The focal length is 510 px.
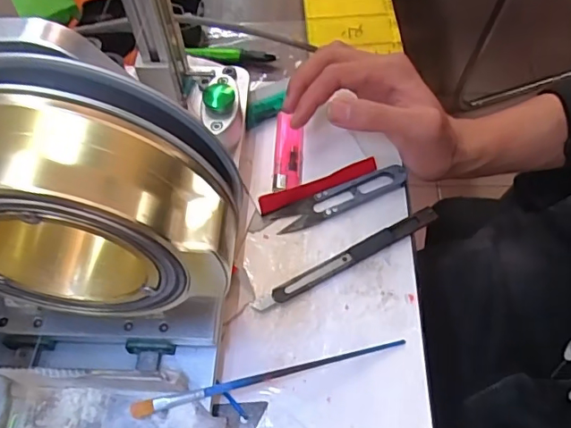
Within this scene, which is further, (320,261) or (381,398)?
(320,261)

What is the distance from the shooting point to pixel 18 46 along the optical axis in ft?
0.512

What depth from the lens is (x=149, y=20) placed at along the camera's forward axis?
0.350 meters

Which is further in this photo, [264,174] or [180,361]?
[264,174]

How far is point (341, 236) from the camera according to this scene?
0.357m

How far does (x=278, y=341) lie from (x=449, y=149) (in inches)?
6.57

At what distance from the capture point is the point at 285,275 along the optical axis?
343mm

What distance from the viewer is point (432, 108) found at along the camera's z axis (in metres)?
0.325

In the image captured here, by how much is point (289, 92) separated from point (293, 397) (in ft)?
0.691

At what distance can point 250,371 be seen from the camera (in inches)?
12.14

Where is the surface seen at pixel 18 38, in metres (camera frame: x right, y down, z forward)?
(-0.081, -0.053, 0.157)

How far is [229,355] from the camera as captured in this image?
31.4 centimetres

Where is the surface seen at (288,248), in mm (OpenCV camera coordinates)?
(2, 25, 356)

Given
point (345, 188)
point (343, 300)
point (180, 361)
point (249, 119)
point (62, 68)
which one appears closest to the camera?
point (62, 68)

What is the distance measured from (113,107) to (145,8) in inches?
8.67

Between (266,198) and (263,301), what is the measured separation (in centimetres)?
7.7

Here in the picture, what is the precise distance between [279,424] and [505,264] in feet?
0.866

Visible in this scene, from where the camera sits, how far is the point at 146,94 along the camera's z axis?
16.5cm

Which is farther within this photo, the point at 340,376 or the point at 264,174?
the point at 264,174

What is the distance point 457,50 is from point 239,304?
1330 mm

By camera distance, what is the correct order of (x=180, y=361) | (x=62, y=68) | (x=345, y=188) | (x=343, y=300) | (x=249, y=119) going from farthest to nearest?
(x=249, y=119)
(x=345, y=188)
(x=343, y=300)
(x=180, y=361)
(x=62, y=68)

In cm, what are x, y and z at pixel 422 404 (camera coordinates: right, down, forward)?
(8.2, 11.4, 29.7)

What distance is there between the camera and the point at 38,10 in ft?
1.591
